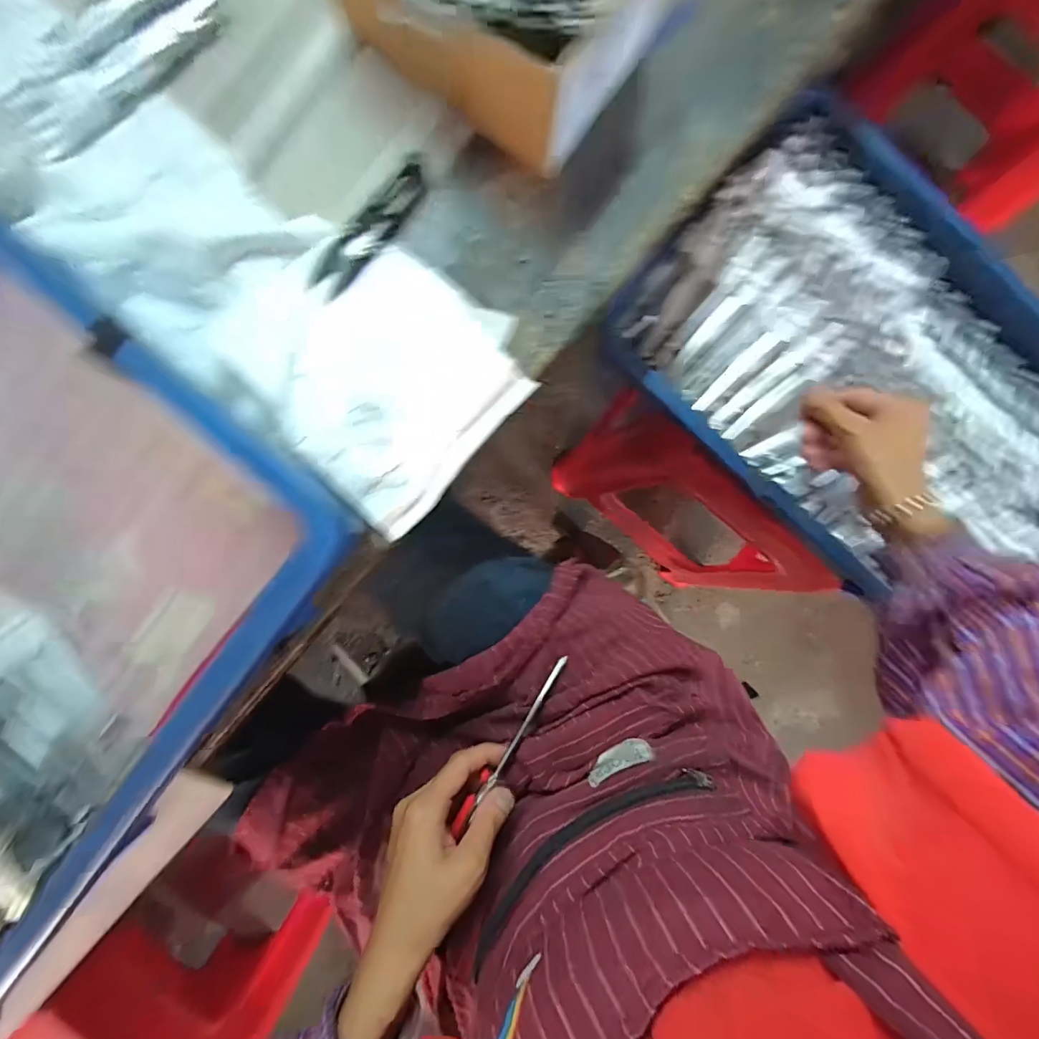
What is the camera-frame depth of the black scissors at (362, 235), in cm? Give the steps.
Edges: (422, 164), (311, 286)
Actual size across the line of sight ≈ 9.9 cm
Size in pixels = sqrt((422 - 311)^2 + (286 - 164)^2) = 165 px
Focal length ≈ 460 px
Depth = focal length * actual size / size in pixels = 460 * 9.9 / 165 = 27.6 cm
